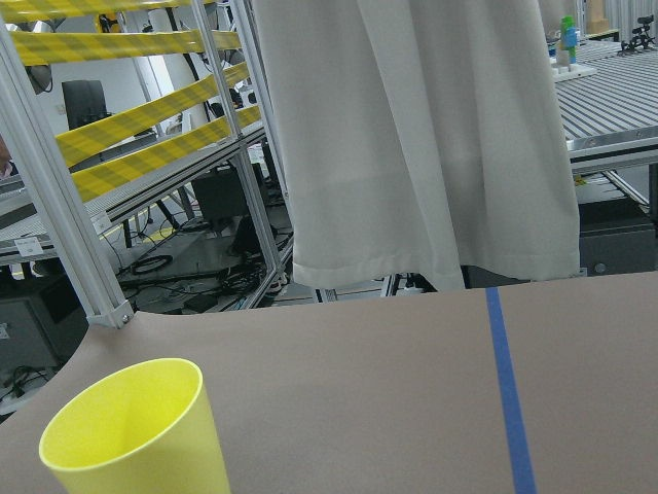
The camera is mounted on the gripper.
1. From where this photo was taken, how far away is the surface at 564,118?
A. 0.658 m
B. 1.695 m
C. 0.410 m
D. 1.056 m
D.
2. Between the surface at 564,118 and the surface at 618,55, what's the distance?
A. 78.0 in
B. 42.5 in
B.
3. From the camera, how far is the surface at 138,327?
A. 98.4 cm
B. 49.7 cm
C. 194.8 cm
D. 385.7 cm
B.
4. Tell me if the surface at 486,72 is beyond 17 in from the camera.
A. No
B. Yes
B.
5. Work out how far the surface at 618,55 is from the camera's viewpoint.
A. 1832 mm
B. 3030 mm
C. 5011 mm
A.
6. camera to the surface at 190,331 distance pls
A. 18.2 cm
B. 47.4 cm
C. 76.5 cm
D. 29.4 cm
B.
